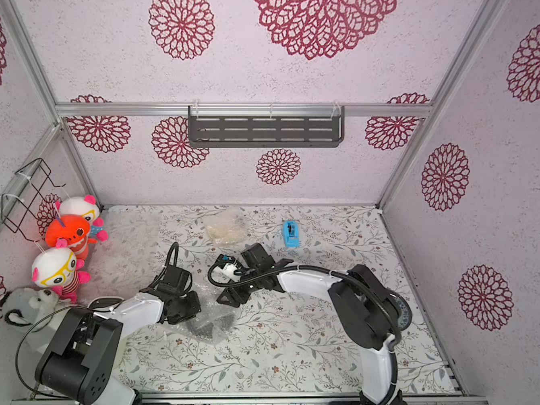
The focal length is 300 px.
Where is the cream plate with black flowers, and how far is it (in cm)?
(224, 226), 111.7 cm
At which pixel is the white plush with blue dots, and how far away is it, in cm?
(86, 207), 95.9 cm
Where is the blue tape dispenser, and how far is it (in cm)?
(291, 229), 110.7 cm
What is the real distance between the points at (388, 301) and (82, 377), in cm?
53.0
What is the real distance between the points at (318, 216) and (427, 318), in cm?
50.9
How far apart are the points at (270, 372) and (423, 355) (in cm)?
44.7
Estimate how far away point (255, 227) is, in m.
1.175
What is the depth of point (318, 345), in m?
0.879
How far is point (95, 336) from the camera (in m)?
0.502
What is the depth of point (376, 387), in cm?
62.4
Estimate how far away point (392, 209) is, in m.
1.233
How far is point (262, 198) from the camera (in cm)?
126.9
